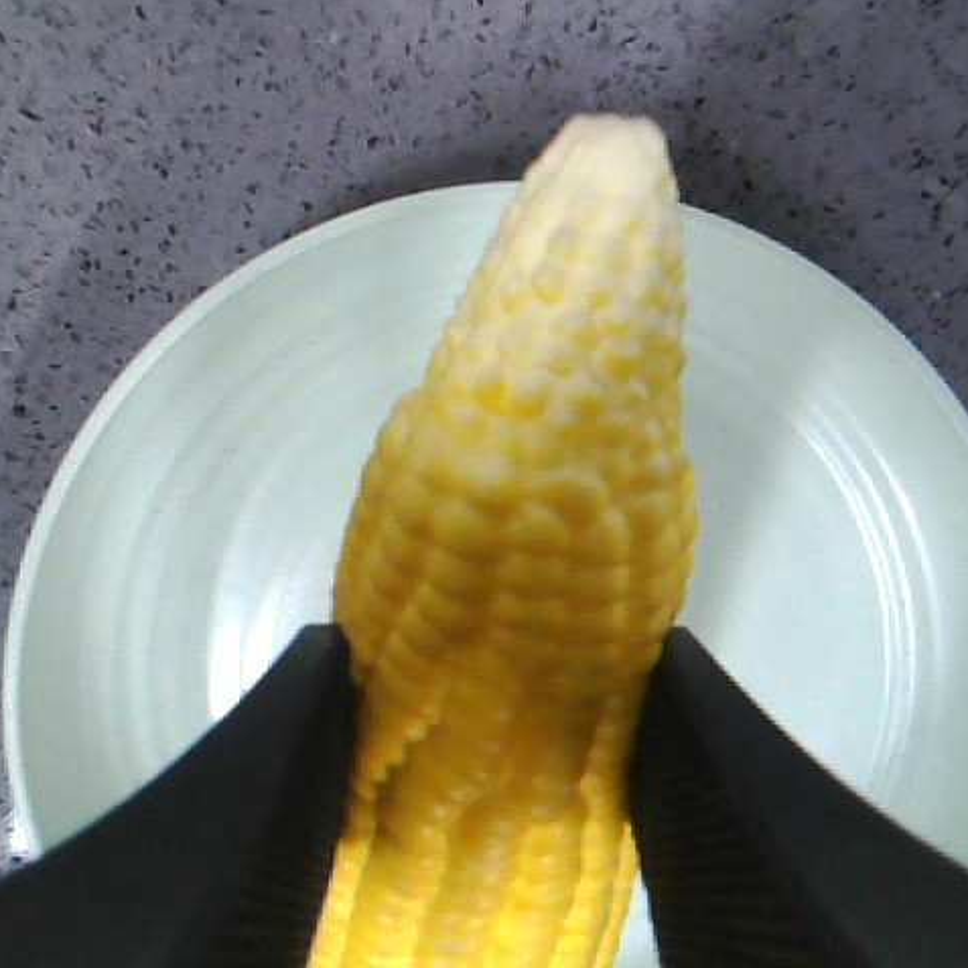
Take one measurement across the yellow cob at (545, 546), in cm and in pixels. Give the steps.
Physical span ≈ 3.9 cm
Endpoints: (345, 534), (691, 556)
Span in the image = √((691 − 345)² + (556 − 534)²) = 347 px
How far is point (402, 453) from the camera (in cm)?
10.4
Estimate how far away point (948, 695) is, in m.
0.20
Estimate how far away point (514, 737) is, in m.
0.10
